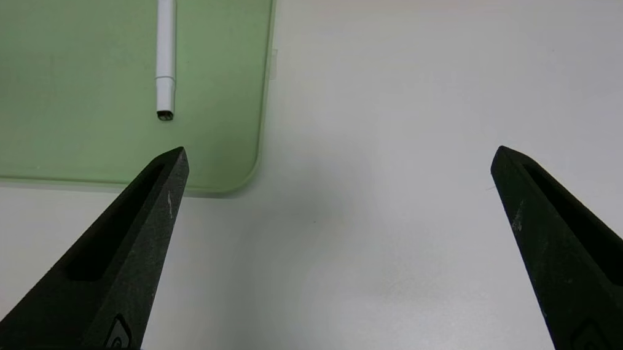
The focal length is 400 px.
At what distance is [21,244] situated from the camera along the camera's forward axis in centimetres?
34.5

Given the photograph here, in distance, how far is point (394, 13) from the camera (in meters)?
0.37

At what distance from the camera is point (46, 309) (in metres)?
0.07

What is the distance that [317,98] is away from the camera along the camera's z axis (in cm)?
35.7

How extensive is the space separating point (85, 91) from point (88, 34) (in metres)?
0.06

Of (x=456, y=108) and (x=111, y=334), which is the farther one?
(x=456, y=108)

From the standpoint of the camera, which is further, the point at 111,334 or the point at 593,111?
the point at 593,111

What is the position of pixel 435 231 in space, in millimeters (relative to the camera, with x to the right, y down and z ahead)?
(100, 46, 323)

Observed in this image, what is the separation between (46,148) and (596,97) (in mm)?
490

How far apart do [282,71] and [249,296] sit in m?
0.20

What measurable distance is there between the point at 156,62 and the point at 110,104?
59 millimetres

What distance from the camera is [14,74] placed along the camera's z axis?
38.5 centimetres

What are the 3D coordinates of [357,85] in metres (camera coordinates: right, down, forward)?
(0.041, -0.080, 0.357)

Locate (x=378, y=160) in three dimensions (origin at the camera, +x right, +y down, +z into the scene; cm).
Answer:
(5.7, -1.2, 34.0)

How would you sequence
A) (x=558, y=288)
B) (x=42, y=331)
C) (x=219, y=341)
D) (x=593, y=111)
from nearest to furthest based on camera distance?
(x=42, y=331) → (x=558, y=288) → (x=219, y=341) → (x=593, y=111)

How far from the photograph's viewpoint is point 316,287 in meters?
0.32

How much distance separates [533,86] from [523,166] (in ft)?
0.93

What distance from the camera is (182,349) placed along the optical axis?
316 mm

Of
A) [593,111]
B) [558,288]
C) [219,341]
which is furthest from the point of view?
[593,111]

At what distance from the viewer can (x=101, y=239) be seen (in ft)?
0.29

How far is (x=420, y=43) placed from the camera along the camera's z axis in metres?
0.36

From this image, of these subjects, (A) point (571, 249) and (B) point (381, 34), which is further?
(B) point (381, 34)

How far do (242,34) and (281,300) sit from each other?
24.5 centimetres
